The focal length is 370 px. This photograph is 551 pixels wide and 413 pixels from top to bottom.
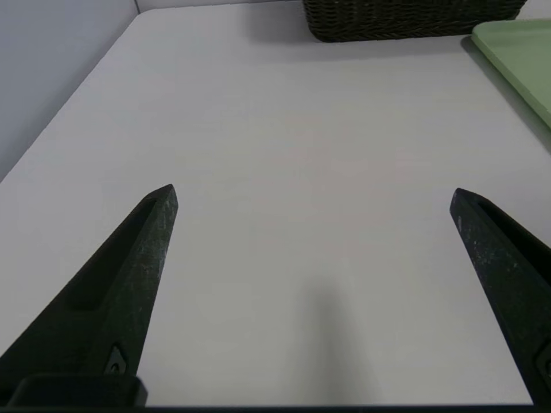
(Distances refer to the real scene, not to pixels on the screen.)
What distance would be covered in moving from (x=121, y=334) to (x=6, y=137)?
1.010 feet

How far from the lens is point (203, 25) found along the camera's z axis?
503 millimetres

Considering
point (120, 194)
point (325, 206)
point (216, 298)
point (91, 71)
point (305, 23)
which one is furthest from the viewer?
point (305, 23)

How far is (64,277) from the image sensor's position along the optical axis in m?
0.22

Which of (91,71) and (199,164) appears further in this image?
(91,71)

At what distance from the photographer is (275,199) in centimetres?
25.1

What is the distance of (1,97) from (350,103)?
291mm

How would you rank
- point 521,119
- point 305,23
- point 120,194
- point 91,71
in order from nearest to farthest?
point 120,194
point 521,119
point 91,71
point 305,23

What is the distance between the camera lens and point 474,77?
34.8cm

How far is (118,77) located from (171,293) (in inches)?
11.78

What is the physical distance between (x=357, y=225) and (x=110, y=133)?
22.9 centimetres

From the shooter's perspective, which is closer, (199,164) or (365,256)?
(365,256)

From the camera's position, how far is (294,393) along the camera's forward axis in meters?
0.16

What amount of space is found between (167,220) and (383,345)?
0.393 ft

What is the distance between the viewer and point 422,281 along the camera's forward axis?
19.6cm

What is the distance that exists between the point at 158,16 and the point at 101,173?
1.188 feet

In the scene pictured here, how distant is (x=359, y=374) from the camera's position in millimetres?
165

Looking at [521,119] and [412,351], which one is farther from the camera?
[521,119]

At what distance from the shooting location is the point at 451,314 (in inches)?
7.15

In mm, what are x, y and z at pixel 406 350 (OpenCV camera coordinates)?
(62, 68, 171)

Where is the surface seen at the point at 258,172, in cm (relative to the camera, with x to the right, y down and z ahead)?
(-1.2, -2.5, 27.2)

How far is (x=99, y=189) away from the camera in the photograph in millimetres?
273

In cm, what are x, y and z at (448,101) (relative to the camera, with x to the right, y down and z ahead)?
(15.3, -9.2, 32.2)
